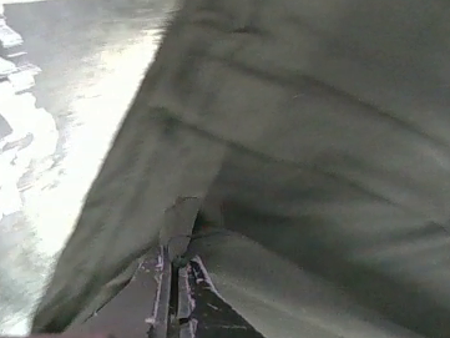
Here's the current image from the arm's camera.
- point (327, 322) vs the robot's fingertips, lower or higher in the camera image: lower
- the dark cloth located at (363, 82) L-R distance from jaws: 5.6 centimetres right
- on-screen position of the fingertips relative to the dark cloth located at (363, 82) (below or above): below
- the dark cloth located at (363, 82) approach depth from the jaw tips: 4.2 centimetres
